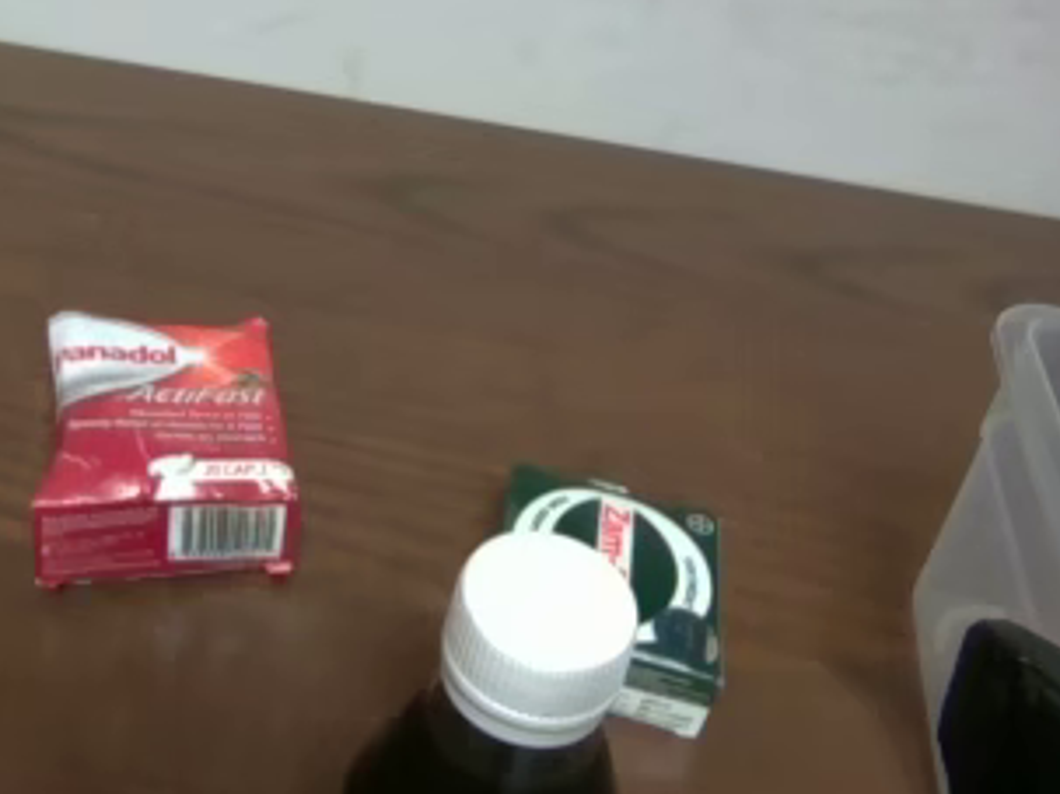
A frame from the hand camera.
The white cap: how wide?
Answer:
2.8 cm
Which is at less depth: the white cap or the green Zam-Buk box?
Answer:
The white cap
